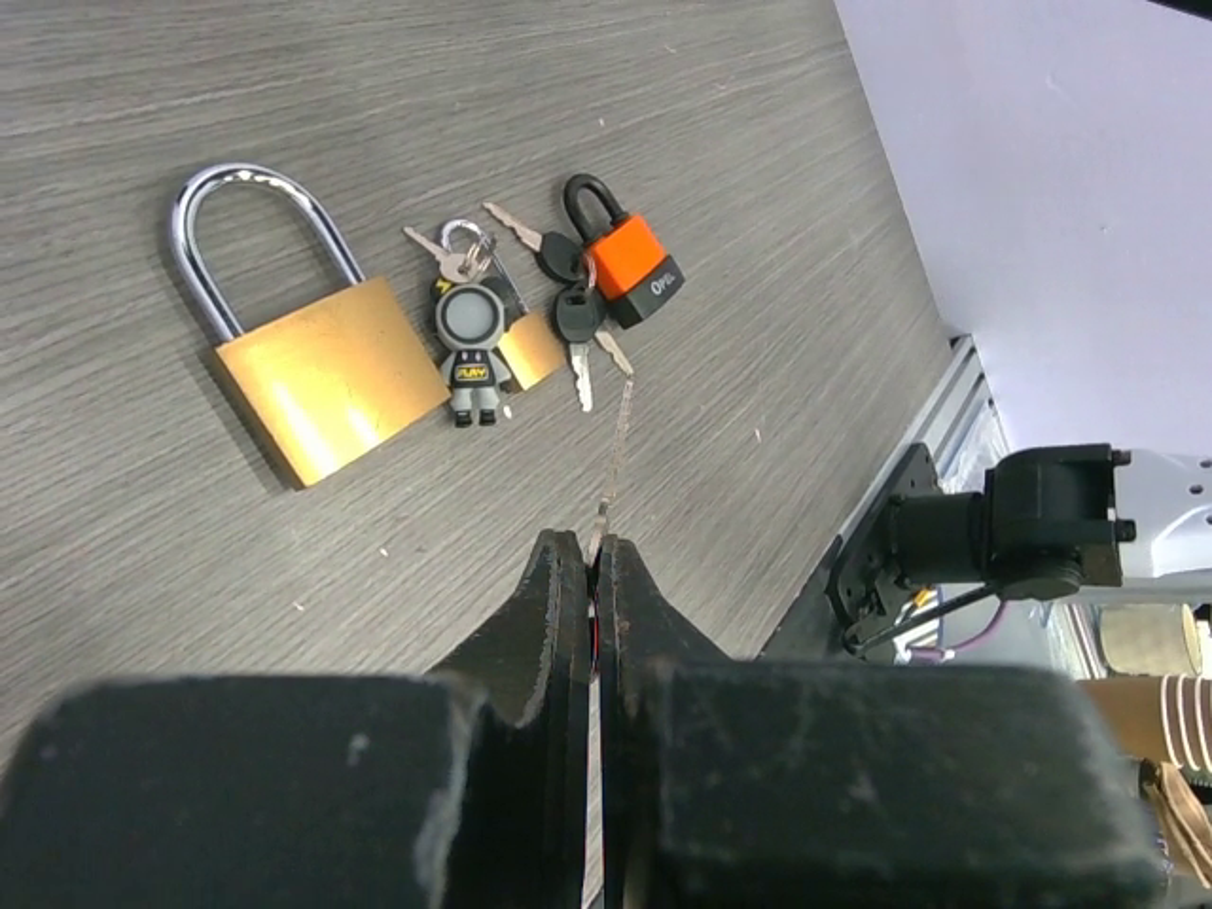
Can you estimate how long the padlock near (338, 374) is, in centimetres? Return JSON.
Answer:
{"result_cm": 9.9}
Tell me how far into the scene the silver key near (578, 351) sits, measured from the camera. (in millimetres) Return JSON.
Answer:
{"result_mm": 337}
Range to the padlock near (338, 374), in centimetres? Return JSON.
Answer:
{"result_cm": 23.9}
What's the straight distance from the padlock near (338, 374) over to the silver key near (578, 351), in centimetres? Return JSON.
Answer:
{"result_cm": 12.5}
